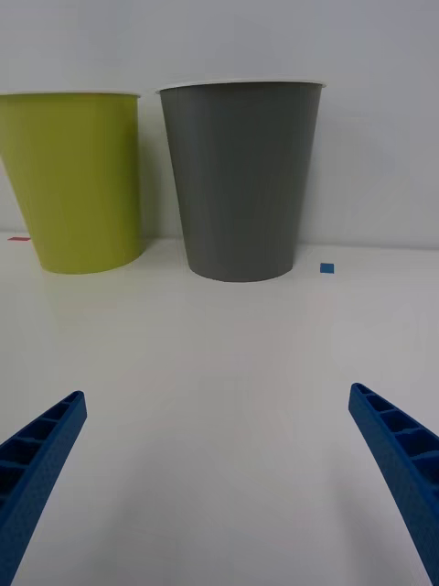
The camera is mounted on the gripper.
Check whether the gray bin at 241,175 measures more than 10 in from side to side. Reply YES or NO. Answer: NO
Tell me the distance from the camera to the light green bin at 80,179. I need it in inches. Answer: 17.8 in
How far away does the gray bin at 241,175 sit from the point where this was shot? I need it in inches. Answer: 15.8 in
